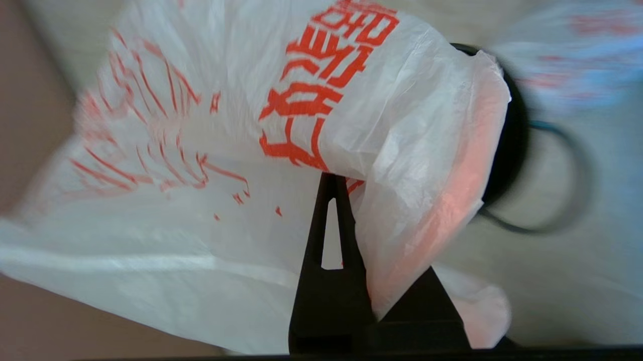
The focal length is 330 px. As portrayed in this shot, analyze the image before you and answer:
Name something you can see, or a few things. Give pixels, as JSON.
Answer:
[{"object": "film", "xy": [201, 125]}]

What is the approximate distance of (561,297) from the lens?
73.4cm

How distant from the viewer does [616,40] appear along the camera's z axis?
569 millimetres

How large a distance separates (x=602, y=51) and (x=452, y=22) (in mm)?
283

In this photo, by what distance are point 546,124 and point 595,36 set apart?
204mm

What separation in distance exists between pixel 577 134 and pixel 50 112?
1.10 metres

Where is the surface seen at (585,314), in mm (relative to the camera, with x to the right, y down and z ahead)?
(597, 295, 733)

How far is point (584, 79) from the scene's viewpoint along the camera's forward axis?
639 mm

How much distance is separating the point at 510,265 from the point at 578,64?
16.95 inches

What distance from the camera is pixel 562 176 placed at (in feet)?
2.44

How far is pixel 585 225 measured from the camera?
743 mm

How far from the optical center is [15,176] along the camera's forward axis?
0.46 meters

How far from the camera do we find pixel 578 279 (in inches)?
29.03

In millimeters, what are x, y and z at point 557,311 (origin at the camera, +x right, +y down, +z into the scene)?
(532, 287, 732)

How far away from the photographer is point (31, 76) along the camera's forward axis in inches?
23.89
